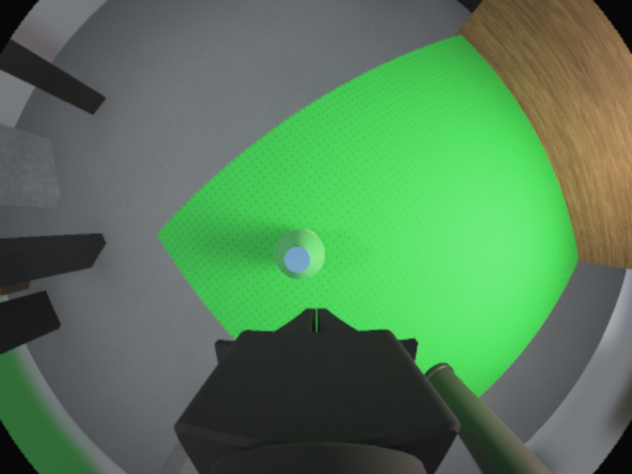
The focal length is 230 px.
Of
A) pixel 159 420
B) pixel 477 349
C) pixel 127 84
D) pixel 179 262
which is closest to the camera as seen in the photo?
pixel 179 262

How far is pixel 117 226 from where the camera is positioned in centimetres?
101.3

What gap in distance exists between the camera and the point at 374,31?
3.287ft

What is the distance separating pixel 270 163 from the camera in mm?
413

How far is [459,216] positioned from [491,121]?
305 millimetres

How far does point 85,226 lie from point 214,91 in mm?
1279

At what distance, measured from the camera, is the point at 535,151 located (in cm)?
42.7

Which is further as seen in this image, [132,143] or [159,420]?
[159,420]

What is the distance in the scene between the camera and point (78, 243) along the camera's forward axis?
0.77 meters

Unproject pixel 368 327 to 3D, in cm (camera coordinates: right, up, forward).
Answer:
(10.8, -18.6, 43.1)

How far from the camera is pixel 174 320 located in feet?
3.43

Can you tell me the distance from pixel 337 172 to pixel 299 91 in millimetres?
879

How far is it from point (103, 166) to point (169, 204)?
72.3 cm

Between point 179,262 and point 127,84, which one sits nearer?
point 179,262

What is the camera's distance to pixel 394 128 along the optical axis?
416 millimetres

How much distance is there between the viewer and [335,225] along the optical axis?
421 mm

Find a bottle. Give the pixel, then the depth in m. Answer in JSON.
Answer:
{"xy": [299, 254], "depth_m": 0.259}

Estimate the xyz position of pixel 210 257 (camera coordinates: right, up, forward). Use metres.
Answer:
(-0.210, -0.041, 0.417)
